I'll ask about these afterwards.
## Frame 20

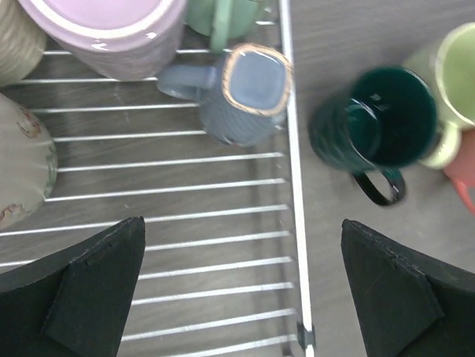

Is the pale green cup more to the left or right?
right
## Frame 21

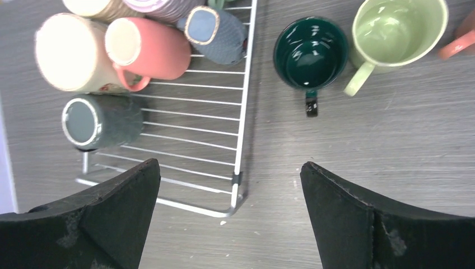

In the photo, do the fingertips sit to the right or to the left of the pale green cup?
left
